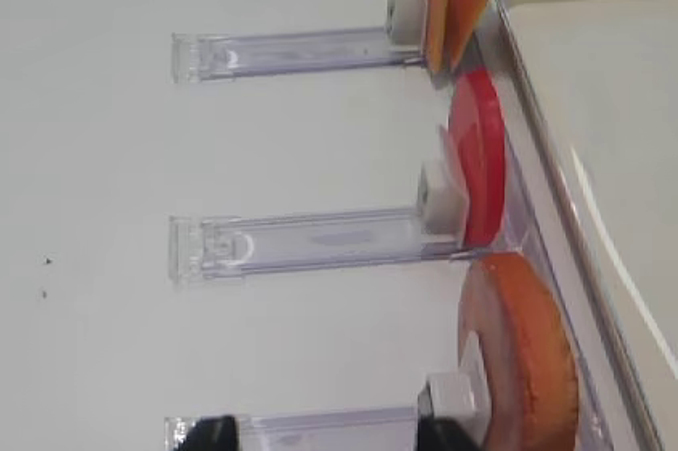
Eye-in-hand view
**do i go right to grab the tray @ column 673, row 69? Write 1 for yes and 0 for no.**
1

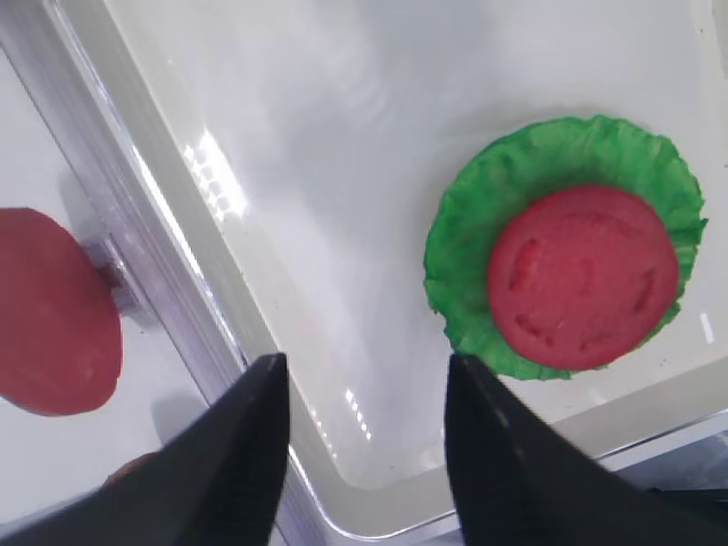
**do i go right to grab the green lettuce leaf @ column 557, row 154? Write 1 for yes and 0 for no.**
1

